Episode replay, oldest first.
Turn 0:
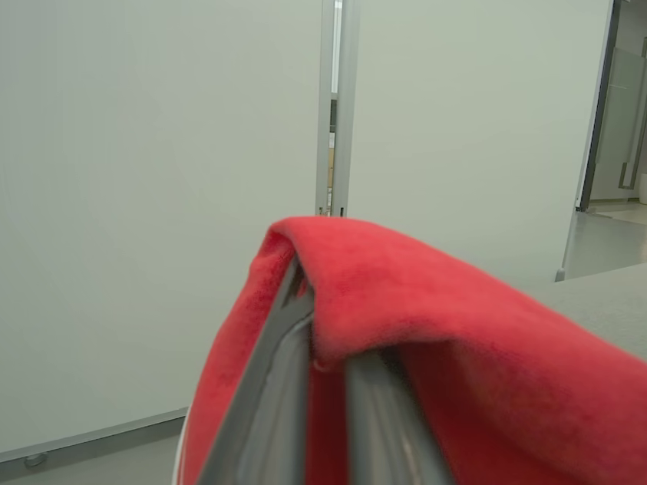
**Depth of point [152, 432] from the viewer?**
roughly 0.824 m

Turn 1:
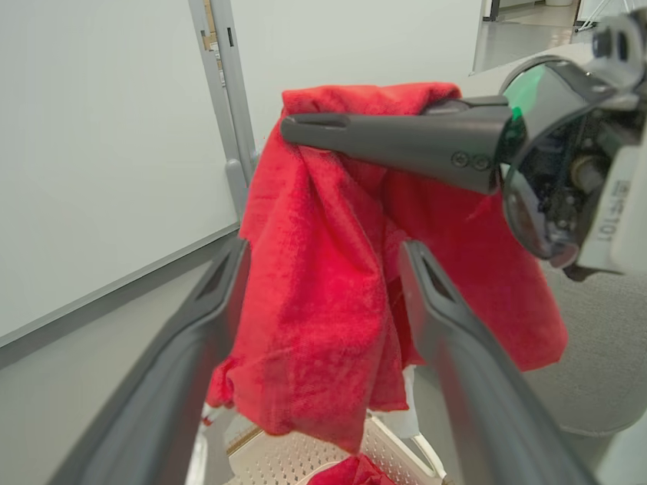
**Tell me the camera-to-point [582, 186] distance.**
roughly 0.096 m

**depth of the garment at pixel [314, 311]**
roughly 0.126 m

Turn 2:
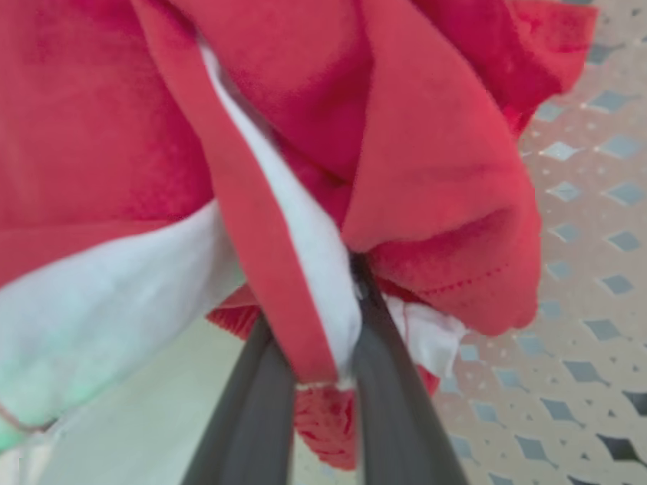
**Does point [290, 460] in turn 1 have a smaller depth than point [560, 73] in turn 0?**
yes

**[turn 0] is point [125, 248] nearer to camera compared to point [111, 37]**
no

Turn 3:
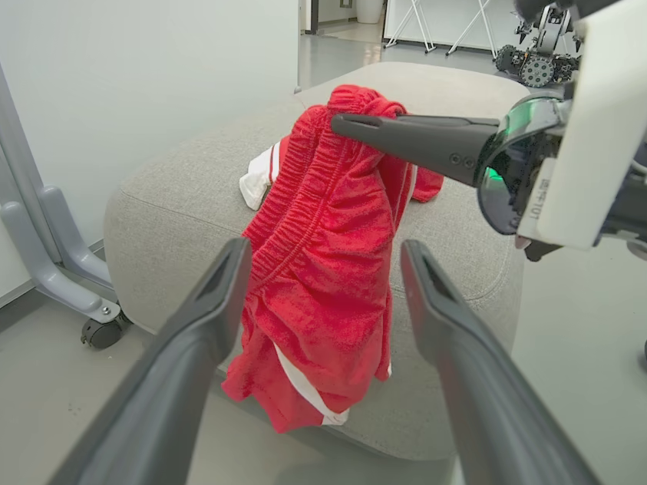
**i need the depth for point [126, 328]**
roughly 0.701 m

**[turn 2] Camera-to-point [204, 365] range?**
roughly 0.162 m

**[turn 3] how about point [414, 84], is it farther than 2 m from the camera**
no

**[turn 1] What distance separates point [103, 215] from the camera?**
roughly 0.694 m

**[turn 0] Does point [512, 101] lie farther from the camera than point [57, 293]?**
yes

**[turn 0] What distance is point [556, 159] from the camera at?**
roughly 1.191 m

